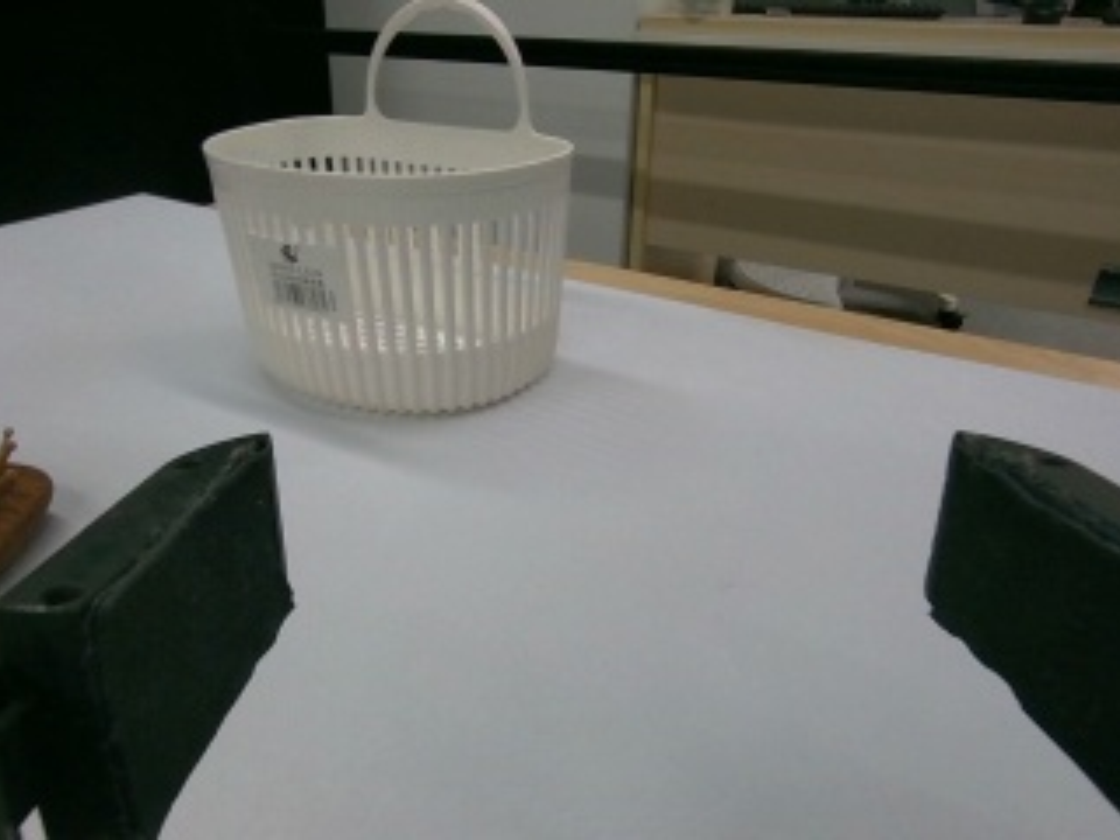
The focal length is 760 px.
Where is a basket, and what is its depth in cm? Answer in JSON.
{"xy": [397, 218], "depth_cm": 27.3}
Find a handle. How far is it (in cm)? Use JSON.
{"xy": [386, 36], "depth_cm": 35.4}
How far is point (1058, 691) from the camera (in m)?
0.076
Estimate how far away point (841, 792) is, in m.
0.171
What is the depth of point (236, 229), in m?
0.306
